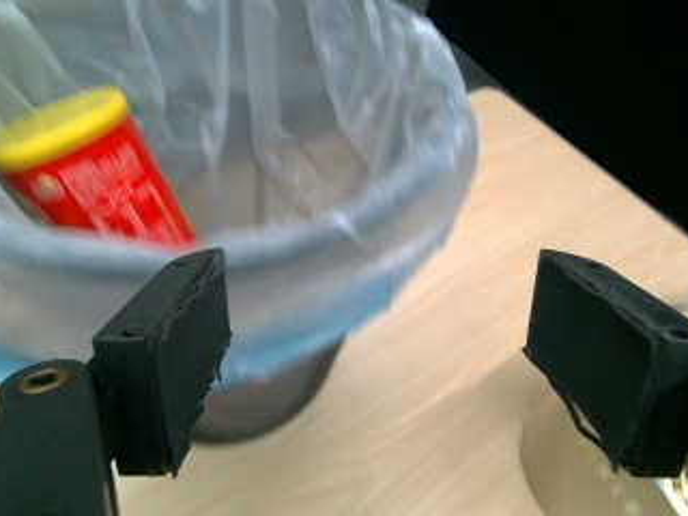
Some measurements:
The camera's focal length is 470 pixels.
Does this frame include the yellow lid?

yes

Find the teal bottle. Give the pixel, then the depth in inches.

I can't tell, because I don't see any teal bottle.

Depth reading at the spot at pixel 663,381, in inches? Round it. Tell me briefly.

Maybe 3 inches.

